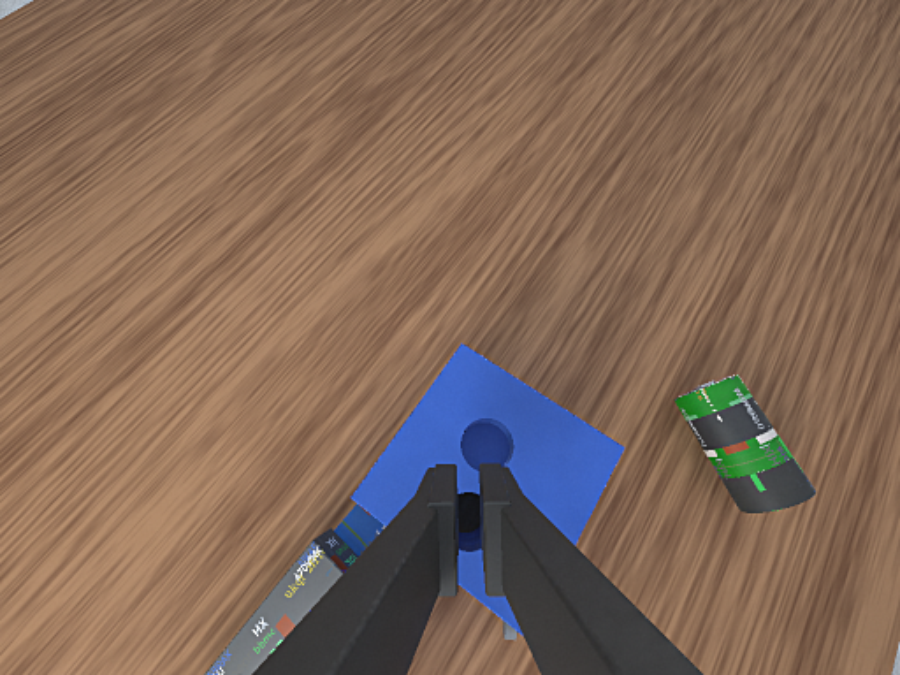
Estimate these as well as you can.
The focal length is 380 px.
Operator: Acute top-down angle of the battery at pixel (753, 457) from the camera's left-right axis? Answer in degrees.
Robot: 69°
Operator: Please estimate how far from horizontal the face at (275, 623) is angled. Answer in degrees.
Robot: 12°
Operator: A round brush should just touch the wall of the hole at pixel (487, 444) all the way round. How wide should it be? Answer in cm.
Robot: 2.2 cm
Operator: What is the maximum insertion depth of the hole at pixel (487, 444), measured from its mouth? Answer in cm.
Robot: 1.3 cm
